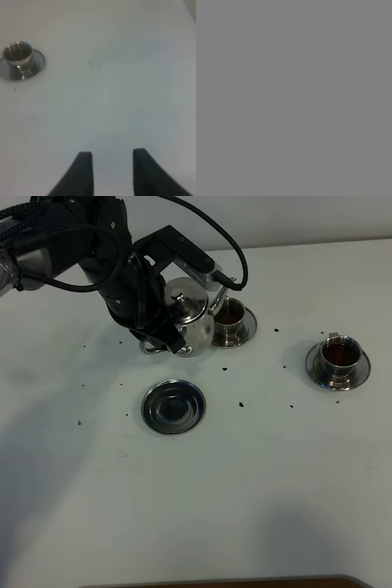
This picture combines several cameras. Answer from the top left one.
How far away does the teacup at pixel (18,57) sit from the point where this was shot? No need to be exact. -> 52 cm
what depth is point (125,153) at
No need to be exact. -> 41 cm
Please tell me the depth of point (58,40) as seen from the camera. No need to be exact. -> 60 cm
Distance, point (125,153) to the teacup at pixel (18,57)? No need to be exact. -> 30 cm
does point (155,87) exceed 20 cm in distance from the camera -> Yes
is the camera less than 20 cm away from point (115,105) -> No
